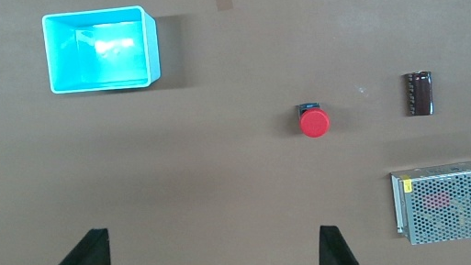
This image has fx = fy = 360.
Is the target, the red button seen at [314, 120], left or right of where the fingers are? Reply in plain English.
With respect to the fingers, the red button seen at [314, 120] is located on the right.
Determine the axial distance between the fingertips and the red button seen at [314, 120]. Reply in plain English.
Looking down the gripper's axis, the fingertips are behind the red button seen at [314, 120] by 11.9 in.
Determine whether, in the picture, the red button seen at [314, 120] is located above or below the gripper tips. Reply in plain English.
In the picture, the red button seen at [314, 120] is above the gripper tips.
